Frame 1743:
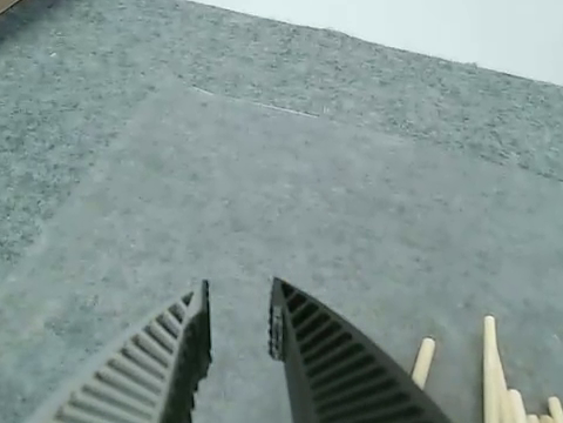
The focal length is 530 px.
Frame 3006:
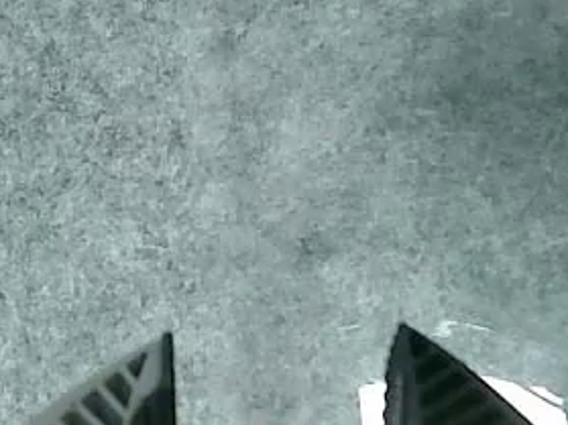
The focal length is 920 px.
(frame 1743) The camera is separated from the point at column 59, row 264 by 244 millimeters.
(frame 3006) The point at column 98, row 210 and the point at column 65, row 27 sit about 42 millimeters from each other.
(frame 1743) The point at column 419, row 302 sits 254 millimeters from the camera.
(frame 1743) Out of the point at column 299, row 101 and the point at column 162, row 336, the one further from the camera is the point at column 299, row 101.
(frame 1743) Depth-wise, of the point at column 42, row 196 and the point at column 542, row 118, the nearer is the point at column 42, row 196.
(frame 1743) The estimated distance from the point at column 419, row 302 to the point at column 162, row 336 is 174 millimeters.
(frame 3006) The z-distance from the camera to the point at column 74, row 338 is 212 millimeters.
